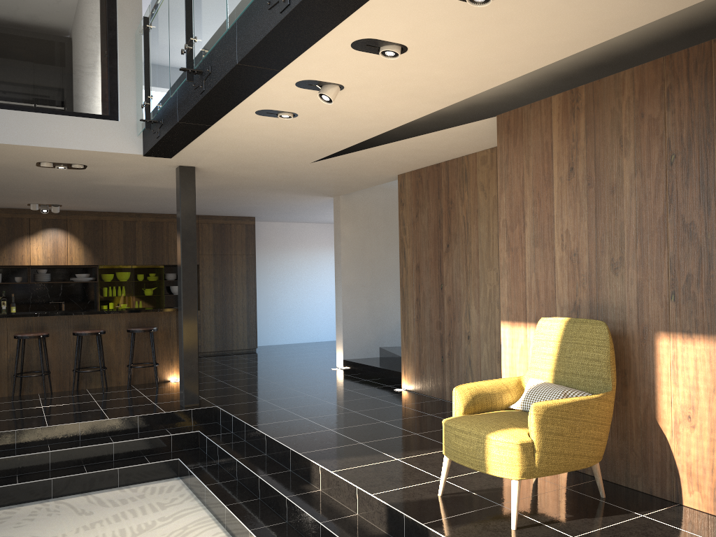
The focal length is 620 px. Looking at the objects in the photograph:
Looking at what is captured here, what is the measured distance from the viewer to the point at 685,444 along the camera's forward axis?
12.0ft

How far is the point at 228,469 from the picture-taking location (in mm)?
5660

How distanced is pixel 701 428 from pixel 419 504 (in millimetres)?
1700

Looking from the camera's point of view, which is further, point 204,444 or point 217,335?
point 217,335

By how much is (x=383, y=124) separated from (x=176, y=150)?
7.05 feet

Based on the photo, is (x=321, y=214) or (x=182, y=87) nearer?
(x=182, y=87)

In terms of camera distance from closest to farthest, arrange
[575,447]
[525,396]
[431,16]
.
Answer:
[431,16]
[575,447]
[525,396]

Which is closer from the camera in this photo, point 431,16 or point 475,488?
point 431,16

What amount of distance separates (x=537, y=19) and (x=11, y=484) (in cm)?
556

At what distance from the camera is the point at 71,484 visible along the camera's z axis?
18.6ft

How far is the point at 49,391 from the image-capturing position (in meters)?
8.03

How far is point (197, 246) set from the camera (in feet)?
39.0

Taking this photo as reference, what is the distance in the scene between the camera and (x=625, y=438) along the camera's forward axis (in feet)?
13.2

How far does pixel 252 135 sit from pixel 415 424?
3071mm

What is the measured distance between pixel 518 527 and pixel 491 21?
2.71 m

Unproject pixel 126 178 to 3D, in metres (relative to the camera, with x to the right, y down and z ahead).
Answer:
(-2.87, -1.22, 7.69)

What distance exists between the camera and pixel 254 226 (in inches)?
490

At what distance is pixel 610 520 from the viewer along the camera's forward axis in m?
3.48

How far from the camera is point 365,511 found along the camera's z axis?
4.03 metres

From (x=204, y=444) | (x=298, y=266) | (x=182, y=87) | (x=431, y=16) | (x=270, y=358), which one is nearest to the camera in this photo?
(x=431, y=16)

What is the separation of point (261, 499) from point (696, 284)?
349 centimetres

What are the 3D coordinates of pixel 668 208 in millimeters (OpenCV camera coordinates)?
(1869, -412, 3737)

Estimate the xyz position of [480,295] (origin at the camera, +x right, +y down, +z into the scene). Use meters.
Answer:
(1.28, 0.19, 6.46)
